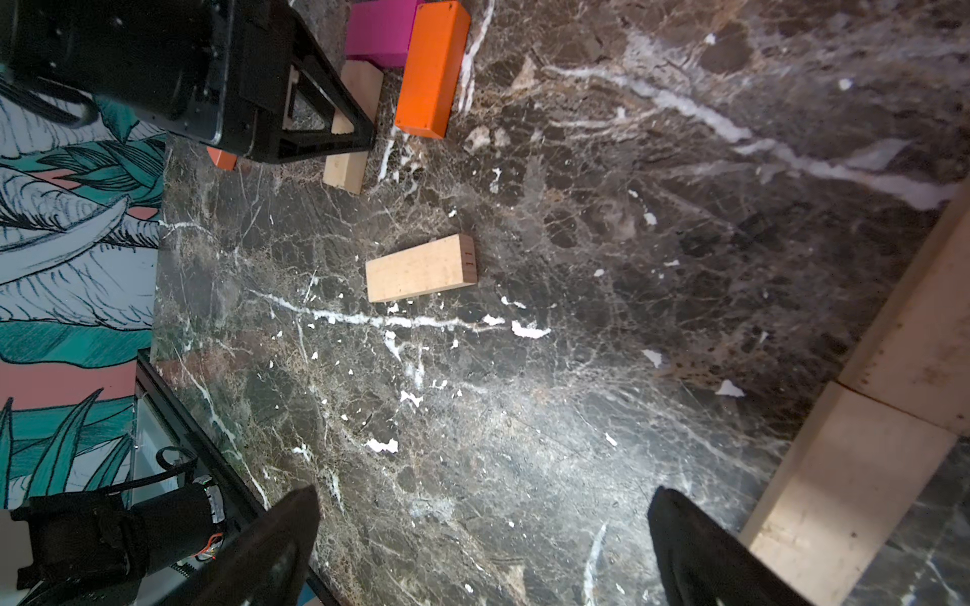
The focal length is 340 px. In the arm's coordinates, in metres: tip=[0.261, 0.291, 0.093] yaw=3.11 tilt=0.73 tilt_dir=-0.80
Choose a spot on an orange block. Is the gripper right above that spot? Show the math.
Orange block: at (439, 34)
Spot straight below the gripper: (574, 428)
Gap right in the picture ~ -0.066 m
Gap up in the picture ~ 0.190 m
Picture right, in the arm's axes = (cos(yaw), sin(yaw)) = (cos(3.11), sin(3.11)) = (-1.000, 0.032)
Picture up, in the arm's axes = (-sin(yaw), cos(yaw)) = (-0.032, -1.000)
Move = gap right * picture right + gap up * picture up = -0.066 * (-1.000, 0.032) + 0.190 * (-0.032, -1.000) = (0.060, -0.192) m
Goal = tip + move = (0.261, 0.291) + (0.060, -0.192) = (0.321, 0.099) m
Distance to move = sqrt(0.060**2 + (-0.192)**2) = 0.201 m
Lined up (within 0.02 m)? 0.201 >= 0.02, so no
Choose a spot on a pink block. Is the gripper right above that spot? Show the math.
Pink block: at (382, 19)
Spot straight below the gripper: (574, 428)
Gap right in the picture ~ -0.110 m
Gap up in the picture ~ 0.216 m
Picture right, in the arm's axes = (cos(yaw), sin(yaw)) = (cos(3.11), sin(3.11)) = (-1.000, 0.032)
Picture up, in the arm's axes = (-sin(yaw), cos(yaw)) = (-0.032, -1.000)
Move = gap right * picture right + gap up * picture up = -0.110 * (-1.000, 0.032) + 0.216 * (-0.032, -1.000) = (0.103, -0.220) m
Goal = tip + move = (0.261, 0.291) + (0.103, -0.220) = (0.364, 0.071) m
Distance to move = sqrt(0.103**2 + (-0.220)**2) = 0.243 m
Lined up (within 0.02 m)? 0.243 >= 0.02, so no
